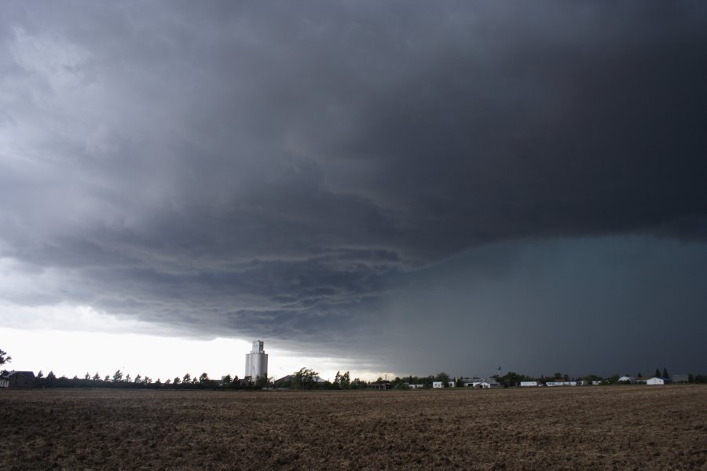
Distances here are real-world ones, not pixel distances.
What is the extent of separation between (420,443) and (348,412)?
2273 cm

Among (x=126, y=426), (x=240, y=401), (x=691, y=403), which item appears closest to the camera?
(x=126, y=426)

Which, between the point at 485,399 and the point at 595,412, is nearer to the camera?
the point at 595,412

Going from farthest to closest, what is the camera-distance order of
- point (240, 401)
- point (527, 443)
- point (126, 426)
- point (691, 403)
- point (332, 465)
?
point (240, 401) → point (691, 403) → point (126, 426) → point (527, 443) → point (332, 465)

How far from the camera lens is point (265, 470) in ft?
69.4

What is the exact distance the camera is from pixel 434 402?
226 feet

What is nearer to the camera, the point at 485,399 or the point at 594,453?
the point at 594,453

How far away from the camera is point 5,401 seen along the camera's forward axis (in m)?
51.1

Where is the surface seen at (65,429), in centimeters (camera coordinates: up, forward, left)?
(-1242, 3078, 1839)

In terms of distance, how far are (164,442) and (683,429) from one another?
3261cm

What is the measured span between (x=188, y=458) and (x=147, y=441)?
540 centimetres

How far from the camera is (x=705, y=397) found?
223ft

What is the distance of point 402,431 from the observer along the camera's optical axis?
32125 millimetres

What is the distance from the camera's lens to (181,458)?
2303 cm

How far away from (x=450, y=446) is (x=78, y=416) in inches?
1173

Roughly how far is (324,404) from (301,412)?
15.9m

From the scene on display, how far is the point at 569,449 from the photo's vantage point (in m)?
25.4

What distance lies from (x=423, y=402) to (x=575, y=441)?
4390 cm

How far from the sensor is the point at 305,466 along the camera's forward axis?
22031 millimetres

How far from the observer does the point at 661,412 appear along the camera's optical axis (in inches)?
1746

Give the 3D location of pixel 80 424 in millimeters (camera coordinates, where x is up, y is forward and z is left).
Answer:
(-13120, 33469, 18958)

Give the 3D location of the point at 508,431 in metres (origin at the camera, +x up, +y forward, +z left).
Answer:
(-12.98, 31.91, -10.27)

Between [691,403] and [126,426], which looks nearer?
[126,426]
